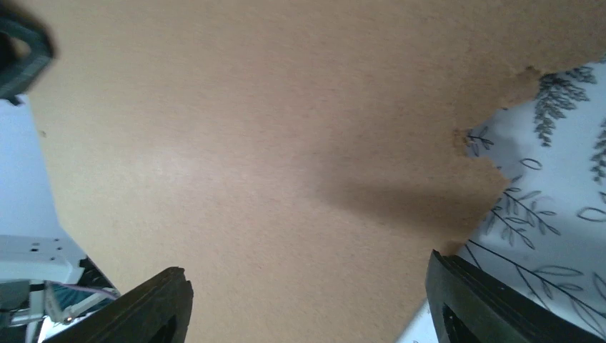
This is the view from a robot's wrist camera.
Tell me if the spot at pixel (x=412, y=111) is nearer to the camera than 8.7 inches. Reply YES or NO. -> YES
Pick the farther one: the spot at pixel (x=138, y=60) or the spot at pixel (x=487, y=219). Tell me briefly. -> That would be the spot at pixel (x=138, y=60).
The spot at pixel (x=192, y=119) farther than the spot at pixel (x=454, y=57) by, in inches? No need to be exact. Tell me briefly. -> The spot at pixel (x=192, y=119) is 4 inches farther back.
